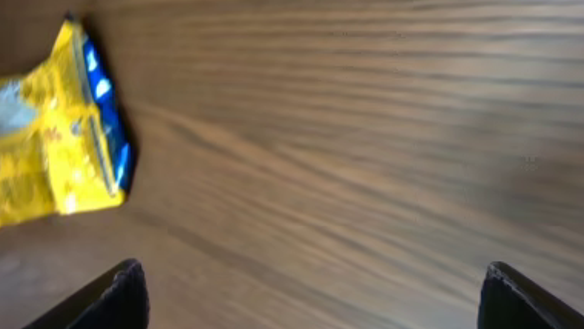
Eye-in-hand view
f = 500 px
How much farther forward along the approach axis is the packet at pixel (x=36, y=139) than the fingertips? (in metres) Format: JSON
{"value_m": 0.25}

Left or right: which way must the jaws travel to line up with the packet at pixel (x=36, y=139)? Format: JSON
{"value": "left"}

